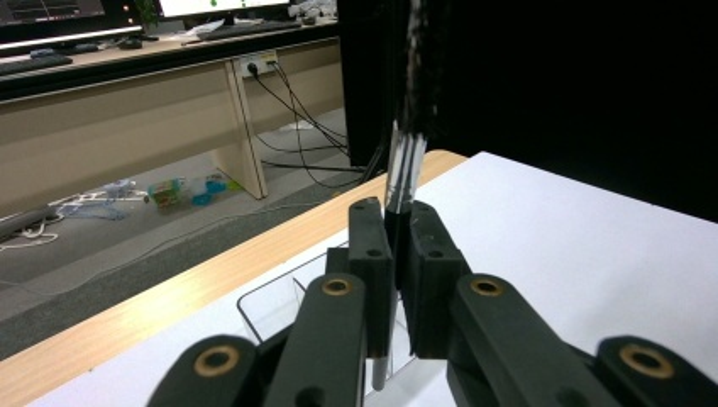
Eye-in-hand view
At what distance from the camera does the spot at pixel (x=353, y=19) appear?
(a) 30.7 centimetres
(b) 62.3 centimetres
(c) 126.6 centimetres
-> c
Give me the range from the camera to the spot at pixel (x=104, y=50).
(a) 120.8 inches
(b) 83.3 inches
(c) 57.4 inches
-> c
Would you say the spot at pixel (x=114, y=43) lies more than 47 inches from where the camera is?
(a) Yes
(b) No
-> a
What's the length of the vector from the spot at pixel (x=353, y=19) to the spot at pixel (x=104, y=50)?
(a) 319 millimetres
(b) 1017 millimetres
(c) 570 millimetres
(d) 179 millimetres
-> b
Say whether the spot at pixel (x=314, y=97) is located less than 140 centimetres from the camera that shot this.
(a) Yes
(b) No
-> b
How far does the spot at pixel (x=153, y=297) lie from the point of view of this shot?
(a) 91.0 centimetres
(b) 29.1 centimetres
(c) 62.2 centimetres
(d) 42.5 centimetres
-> d
